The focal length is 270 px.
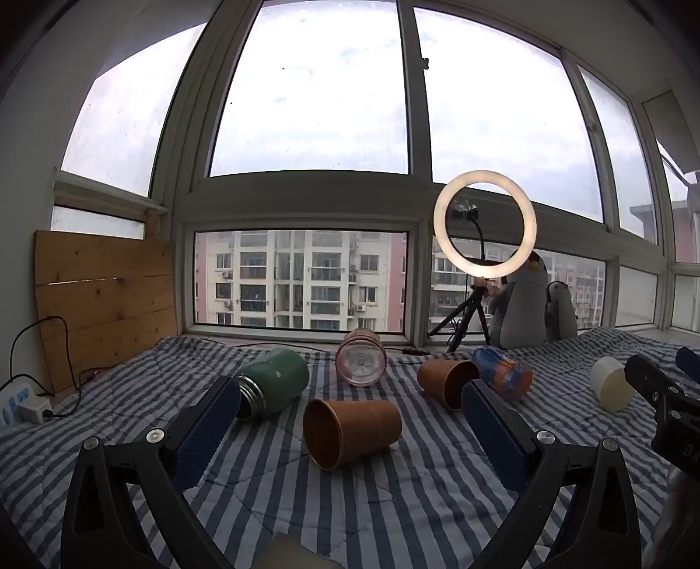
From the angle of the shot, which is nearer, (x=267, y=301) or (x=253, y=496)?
(x=253, y=496)

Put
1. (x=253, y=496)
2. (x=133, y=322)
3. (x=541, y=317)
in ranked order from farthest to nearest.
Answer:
(x=541, y=317) > (x=133, y=322) > (x=253, y=496)

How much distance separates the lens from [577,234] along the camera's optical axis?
68.0 centimetres

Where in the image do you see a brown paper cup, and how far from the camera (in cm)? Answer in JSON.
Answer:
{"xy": [355, 431], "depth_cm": 22.1}

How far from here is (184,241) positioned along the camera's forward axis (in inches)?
27.12

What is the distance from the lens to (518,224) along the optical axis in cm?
67.8

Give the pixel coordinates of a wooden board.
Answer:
[105,298]

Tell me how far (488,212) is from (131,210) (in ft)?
3.142

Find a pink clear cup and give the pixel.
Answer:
[361,357]

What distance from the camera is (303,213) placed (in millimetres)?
670

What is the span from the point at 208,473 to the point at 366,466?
6.26 inches

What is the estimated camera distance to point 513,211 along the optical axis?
66.7 centimetres

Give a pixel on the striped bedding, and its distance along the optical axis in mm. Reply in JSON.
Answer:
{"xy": [350, 504], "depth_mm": 180}

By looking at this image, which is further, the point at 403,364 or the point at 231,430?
the point at 403,364

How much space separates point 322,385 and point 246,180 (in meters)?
0.575

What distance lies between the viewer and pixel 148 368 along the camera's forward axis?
0.396 m

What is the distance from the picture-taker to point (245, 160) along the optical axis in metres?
0.673

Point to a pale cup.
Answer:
(610, 383)

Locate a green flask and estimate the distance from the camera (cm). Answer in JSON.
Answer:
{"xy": [276, 385], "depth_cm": 31.8}

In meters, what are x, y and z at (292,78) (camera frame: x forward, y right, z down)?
(0.641, -0.191, -0.713)

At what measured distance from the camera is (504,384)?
35.5 centimetres

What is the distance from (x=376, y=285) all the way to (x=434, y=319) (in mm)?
198

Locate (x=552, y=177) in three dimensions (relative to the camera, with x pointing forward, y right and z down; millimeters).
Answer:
(727, 754, -455)
